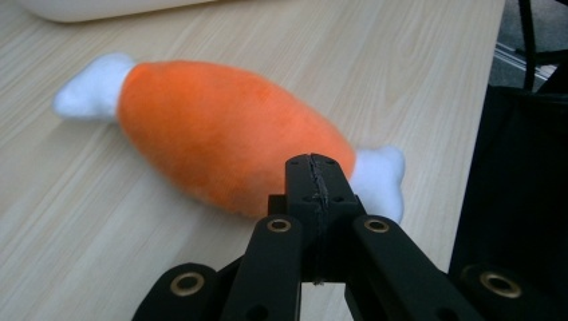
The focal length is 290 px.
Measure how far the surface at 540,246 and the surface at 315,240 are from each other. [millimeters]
324 millimeters.
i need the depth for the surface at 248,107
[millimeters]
143 millimeters.
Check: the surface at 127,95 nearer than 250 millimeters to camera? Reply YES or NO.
YES.
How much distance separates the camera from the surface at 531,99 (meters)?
0.343 meters.
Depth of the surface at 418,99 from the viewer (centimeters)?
22.2 centimeters.
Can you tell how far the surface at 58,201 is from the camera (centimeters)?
16.0 centimeters.
